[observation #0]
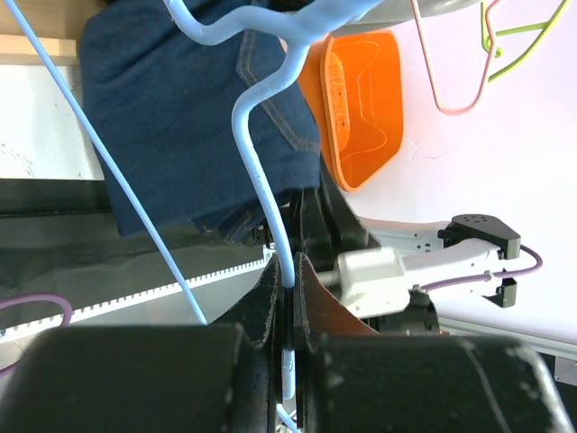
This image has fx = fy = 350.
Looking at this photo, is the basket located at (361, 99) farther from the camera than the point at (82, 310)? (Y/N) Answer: Y
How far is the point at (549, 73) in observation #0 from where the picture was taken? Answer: 72.8 centimeters
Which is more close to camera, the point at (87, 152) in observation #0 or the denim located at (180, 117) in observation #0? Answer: the denim located at (180, 117) in observation #0
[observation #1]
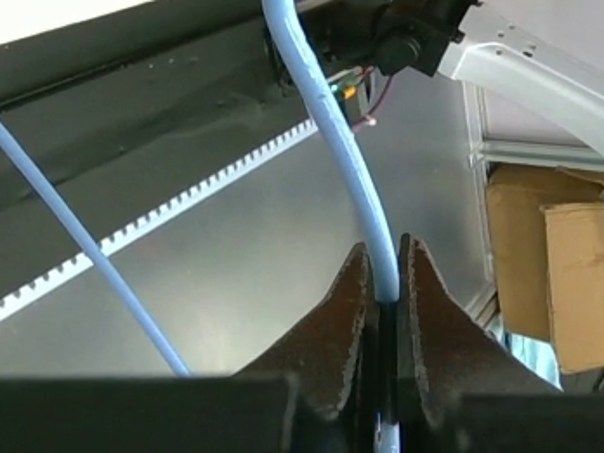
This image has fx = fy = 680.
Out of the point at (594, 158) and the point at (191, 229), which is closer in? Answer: the point at (191, 229)
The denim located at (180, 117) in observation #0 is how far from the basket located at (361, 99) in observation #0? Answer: 65.5 centimeters
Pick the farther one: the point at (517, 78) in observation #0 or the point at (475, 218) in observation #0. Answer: the point at (517, 78) in observation #0
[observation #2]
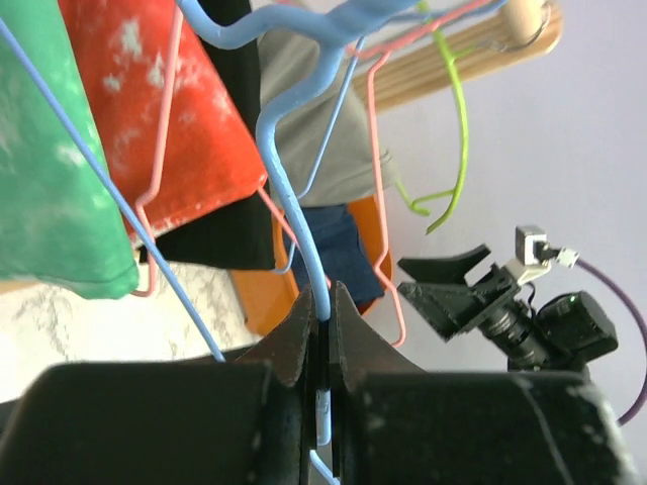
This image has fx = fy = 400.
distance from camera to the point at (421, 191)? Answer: 94.9 centimeters
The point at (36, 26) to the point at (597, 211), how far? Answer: 86.3 centimeters
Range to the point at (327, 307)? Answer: 11.5 centimeters
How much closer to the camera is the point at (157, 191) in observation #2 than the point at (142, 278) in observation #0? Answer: 17.5 centimeters
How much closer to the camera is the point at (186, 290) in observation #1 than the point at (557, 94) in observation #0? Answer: 12.7 centimeters
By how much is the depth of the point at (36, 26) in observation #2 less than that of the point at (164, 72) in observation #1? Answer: 34.8 centimeters
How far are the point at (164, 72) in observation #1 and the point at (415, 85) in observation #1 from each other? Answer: 37.3 centimeters
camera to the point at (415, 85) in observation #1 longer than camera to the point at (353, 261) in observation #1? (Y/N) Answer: Y
